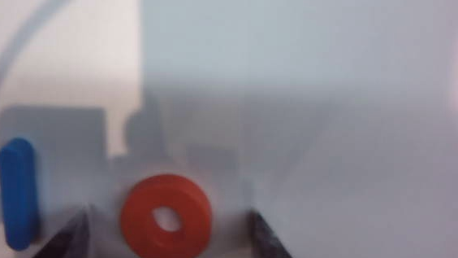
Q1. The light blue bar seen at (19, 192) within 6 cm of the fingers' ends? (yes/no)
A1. Yes

